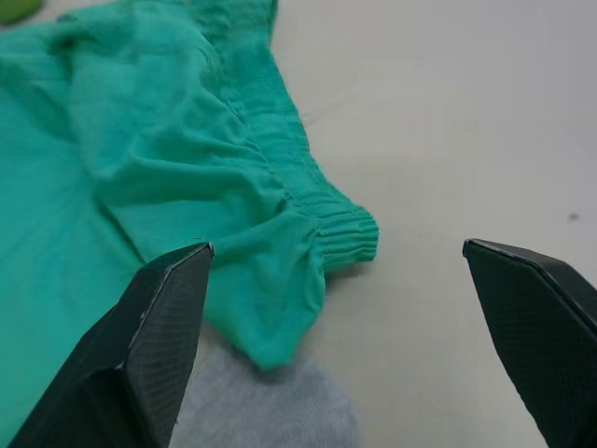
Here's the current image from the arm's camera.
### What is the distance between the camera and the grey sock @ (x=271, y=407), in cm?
~13.2 cm

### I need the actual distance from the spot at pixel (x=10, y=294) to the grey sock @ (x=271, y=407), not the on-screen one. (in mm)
~144 mm

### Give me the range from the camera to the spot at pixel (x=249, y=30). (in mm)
~242 mm

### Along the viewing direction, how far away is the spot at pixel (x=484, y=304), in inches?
~3.6 in

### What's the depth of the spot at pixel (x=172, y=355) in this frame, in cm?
~7.1 cm

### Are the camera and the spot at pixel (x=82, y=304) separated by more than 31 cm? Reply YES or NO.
NO

